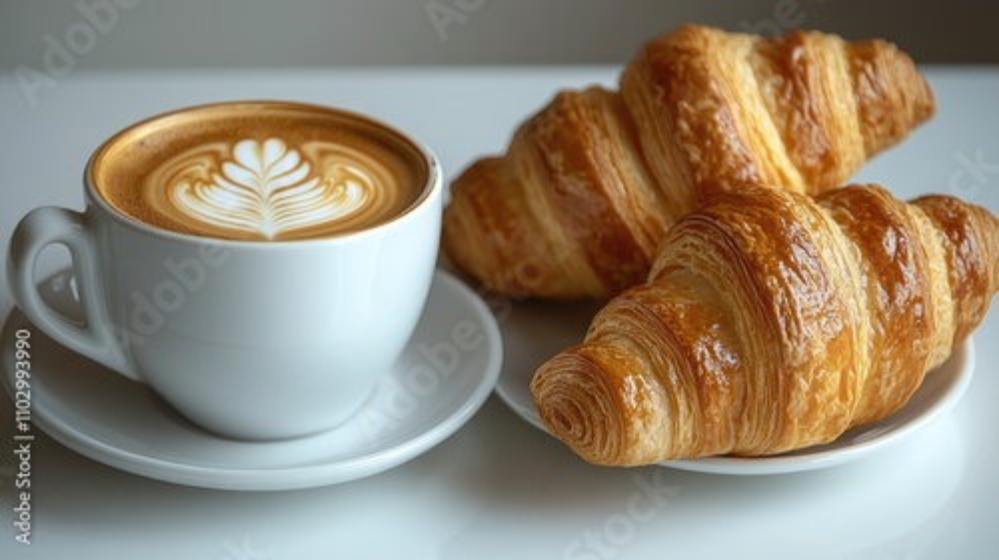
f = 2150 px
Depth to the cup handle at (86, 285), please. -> ~57 cm
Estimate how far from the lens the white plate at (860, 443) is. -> ~57 cm
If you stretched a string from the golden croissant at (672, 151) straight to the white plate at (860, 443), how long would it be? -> ~10 cm
